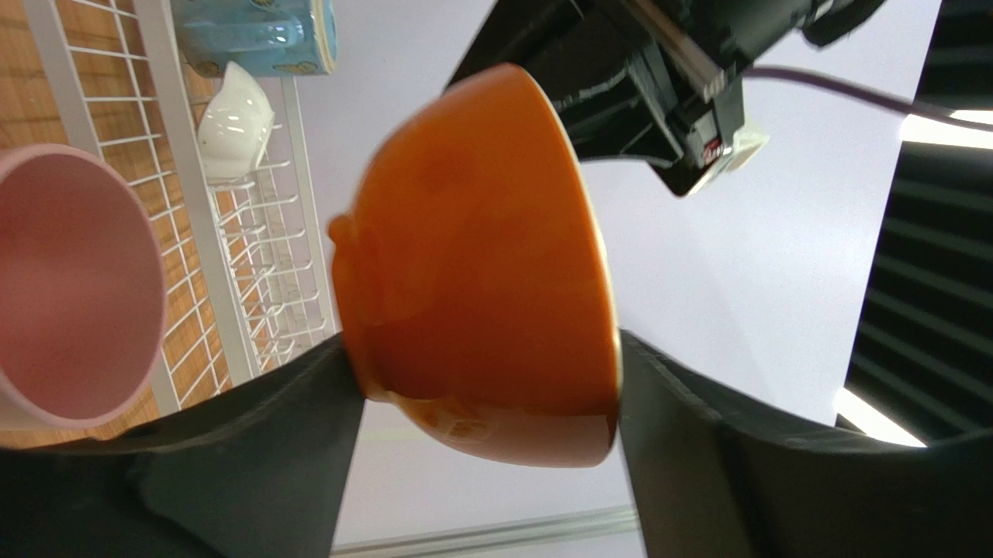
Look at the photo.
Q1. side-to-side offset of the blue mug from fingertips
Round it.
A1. Left 17 centimetres

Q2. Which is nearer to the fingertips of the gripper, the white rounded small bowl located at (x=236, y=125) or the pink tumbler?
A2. The pink tumbler

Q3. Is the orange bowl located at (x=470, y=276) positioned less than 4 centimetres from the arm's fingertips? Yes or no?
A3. No

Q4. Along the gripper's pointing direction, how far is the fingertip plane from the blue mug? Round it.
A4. 30 centimetres

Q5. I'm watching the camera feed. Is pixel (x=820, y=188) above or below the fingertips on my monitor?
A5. Above

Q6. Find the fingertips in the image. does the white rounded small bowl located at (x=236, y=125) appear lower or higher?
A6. Higher

